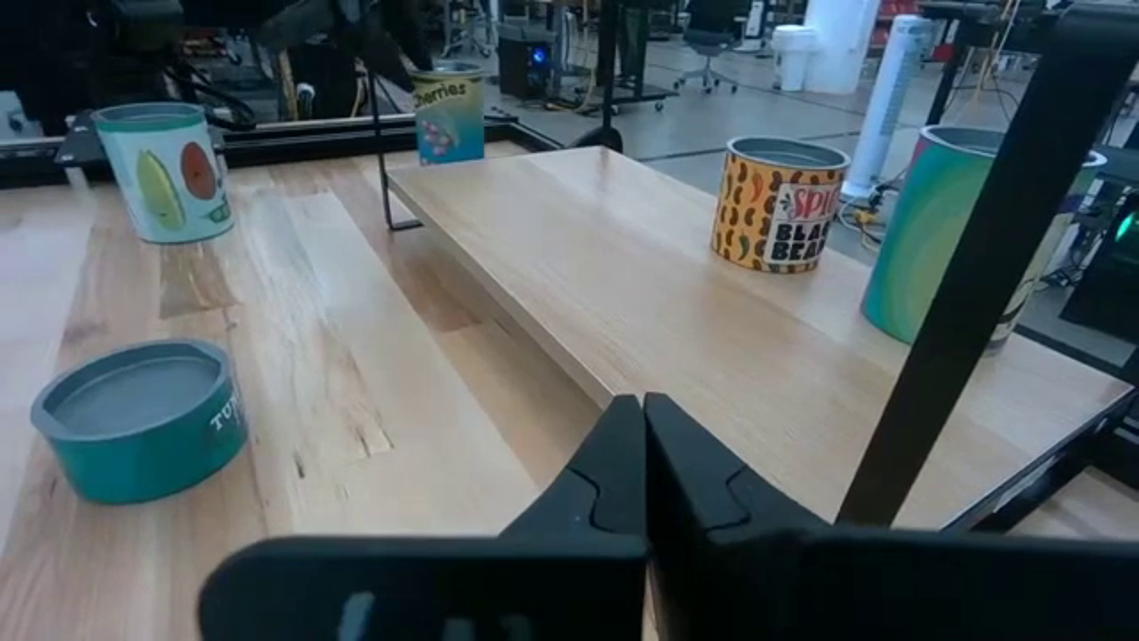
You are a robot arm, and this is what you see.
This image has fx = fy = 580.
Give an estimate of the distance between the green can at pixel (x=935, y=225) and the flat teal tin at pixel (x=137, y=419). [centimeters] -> 33.1 cm
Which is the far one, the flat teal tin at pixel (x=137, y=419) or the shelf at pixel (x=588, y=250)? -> the shelf
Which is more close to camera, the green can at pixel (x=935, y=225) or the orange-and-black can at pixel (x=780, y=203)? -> the green can
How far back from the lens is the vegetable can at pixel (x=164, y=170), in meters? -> 0.395 m
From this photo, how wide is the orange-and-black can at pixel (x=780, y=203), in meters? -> 0.060 m
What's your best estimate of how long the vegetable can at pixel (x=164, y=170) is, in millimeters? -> 107 mm
